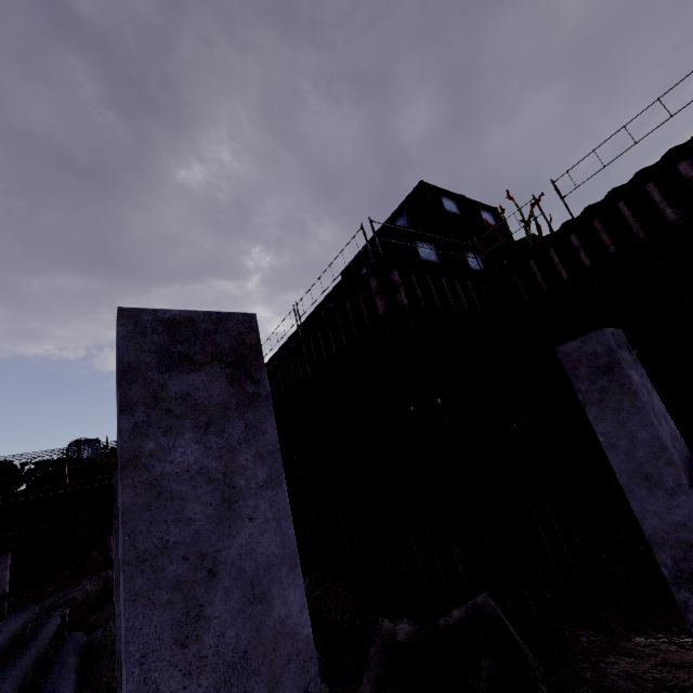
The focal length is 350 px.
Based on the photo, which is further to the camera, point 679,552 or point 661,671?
point 661,671

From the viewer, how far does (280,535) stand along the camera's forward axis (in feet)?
4.67

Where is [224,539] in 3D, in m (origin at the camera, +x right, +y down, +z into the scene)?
(-0.46, 0.73, 1.32)

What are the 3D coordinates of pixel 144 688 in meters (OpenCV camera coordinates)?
(-0.61, 1.04, 1.05)

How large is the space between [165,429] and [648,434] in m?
4.91

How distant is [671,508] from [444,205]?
1179 cm

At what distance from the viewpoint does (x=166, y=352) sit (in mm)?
1490

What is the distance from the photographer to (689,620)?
3.67 m

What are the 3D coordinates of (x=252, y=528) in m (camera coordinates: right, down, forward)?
(-0.37, 0.73, 1.38)

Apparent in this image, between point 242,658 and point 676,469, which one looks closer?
point 242,658

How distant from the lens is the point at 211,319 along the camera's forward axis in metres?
1.66

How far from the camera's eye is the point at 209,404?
149 cm

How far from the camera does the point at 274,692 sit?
1.21 meters

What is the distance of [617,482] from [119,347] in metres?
9.23

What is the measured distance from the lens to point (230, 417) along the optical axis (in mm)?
1516

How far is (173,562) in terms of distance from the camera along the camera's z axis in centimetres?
121

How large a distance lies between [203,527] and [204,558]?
0.10 meters

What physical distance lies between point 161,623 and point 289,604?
445mm

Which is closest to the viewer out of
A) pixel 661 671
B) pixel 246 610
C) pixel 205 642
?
pixel 205 642

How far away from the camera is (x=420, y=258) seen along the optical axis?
1076 centimetres

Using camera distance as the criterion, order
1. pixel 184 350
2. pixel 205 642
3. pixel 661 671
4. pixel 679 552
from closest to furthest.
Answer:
pixel 205 642 < pixel 184 350 < pixel 679 552 < pixel 661 671

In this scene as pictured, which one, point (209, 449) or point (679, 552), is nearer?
point (209, 449)

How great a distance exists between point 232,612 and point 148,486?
1.77ft
